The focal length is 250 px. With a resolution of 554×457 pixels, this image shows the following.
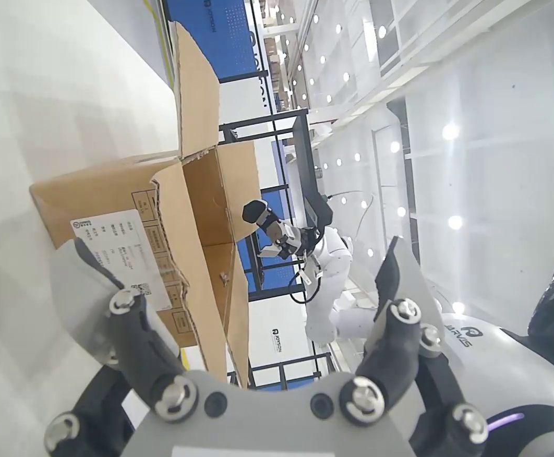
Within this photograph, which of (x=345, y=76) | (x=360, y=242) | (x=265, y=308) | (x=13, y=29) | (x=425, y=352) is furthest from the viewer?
(x=360, y=242)

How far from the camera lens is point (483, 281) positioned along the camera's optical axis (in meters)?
4.211

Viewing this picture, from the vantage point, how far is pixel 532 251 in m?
3.509

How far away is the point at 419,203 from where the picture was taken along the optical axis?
5066 mm

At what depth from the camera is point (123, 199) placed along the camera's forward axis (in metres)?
0.240

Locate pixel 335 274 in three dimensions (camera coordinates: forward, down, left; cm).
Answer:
(57.7, 10.5, -13.5)

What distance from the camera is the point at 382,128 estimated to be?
545.1 cm

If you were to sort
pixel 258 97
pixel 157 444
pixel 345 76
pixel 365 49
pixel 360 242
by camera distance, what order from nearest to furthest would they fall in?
pixel 157 444, pixel 258 97, pixel 365 49, pixel 345 76, pixel 360 242

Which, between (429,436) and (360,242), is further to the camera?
(360,242)

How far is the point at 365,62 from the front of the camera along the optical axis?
495.9 cm

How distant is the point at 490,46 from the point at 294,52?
468.0cm

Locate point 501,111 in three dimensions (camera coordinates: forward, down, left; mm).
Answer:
(3462, -1690, -3238)

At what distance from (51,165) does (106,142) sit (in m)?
0.136

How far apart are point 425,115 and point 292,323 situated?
4322 mm

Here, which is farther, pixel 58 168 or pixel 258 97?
pixel 258 97

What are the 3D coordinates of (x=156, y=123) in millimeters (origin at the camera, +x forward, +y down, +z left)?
(627, -270, 310)

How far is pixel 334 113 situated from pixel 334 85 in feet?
2.797

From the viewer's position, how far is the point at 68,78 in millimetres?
311

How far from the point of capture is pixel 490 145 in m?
3.700

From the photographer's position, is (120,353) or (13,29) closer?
(120,353)

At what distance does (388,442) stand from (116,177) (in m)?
0.272

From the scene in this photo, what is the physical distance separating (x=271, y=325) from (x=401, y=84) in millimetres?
4958

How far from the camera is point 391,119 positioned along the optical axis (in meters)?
5.197
